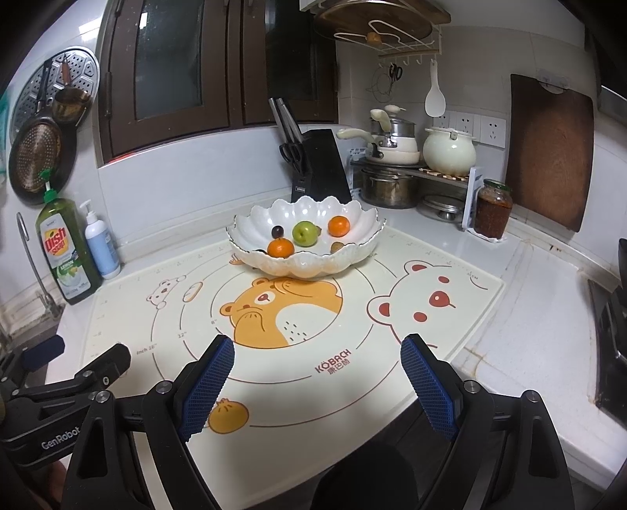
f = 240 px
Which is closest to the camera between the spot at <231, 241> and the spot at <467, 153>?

spot at <231, 241>

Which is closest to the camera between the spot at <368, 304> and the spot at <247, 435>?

spot at <247, 435>

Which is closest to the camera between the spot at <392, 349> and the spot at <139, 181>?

spot at <392, 349>

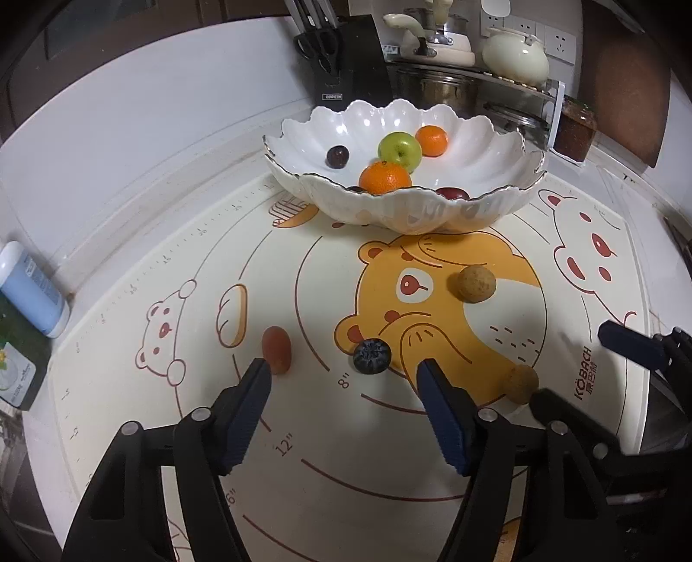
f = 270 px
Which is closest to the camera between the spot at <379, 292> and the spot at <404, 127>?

spot at <379, 292>

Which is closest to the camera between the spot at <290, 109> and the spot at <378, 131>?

spot at <378, 131>

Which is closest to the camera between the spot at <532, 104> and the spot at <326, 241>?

spot at <326, 241>

